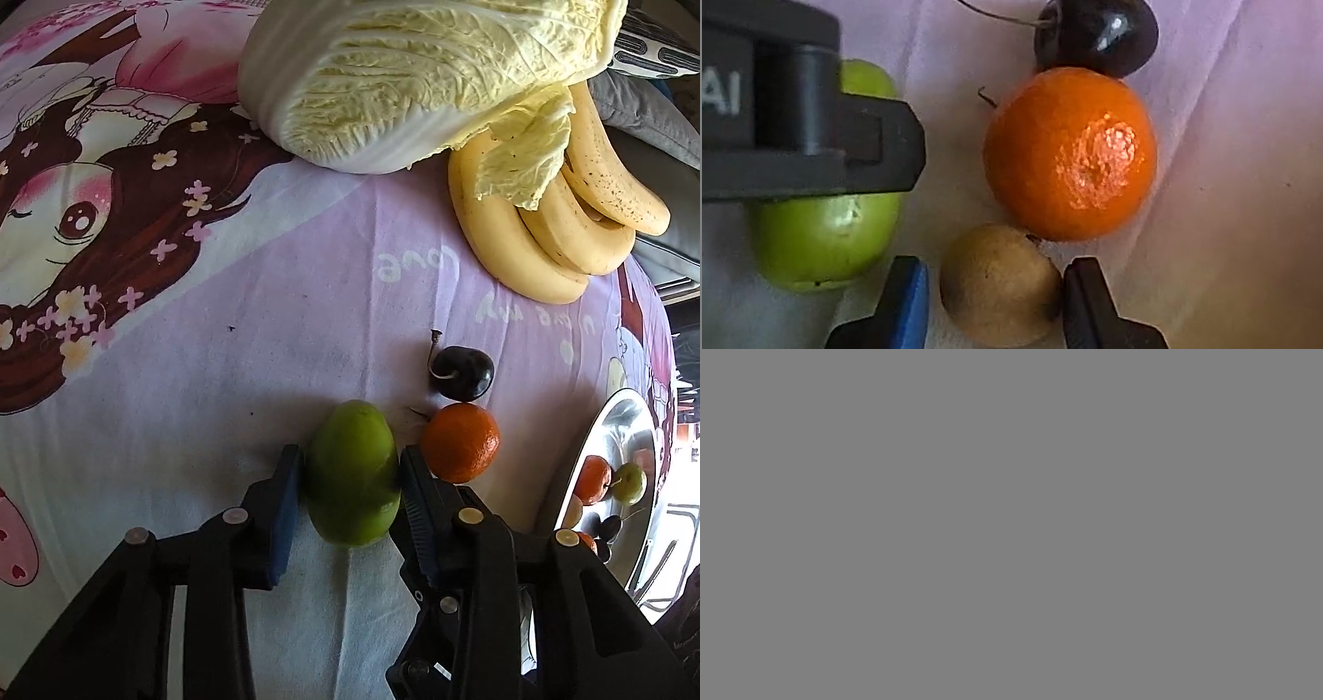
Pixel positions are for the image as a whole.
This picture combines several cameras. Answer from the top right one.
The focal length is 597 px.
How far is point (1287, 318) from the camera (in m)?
0.12
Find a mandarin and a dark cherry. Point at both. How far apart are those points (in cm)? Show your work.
Mandarin: pixel (1069, 153), depth ~ 11.8 cm
Dark cherry: pixel (1098, 27), depth ~ 13.5 cm
Offset across the image ~ 2.9 cm
Depth offset = 13.5 - 11.8 = 1.7 cm
Distance = sqrt(offset across the image**2 + depth offset**2) = sqrt(2.9**2 + 1.7**2) = 3.4 cm
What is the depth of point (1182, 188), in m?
0.14
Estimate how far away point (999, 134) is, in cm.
12.5
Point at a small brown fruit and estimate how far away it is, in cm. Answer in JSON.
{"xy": [1001, 284], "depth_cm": 11.4}
